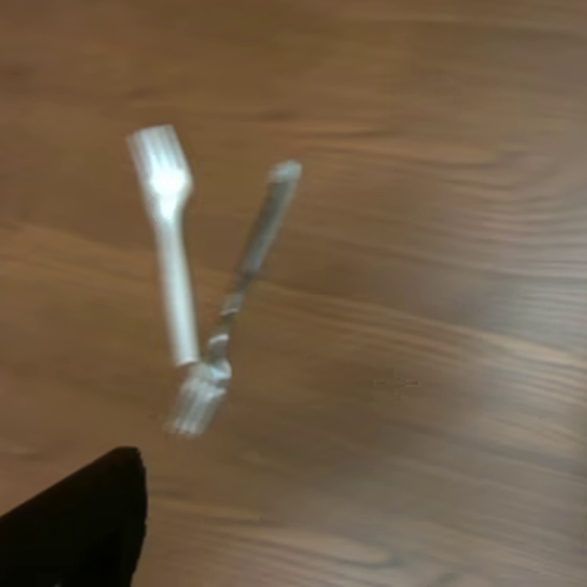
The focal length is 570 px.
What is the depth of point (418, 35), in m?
0.400
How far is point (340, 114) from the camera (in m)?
0.404
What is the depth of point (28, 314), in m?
0.427
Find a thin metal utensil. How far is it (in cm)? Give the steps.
Position in the image: (209, 375)
Edges: (184, 434), (297, 165)
Size in pixels = √((297 - 184)² + (434 - 165)²) = 292 px
True size ≈ 21.0 cm
Depth = focal length · true size / size in pixels = 570 · 21.0 / 292 = 41.0 cm
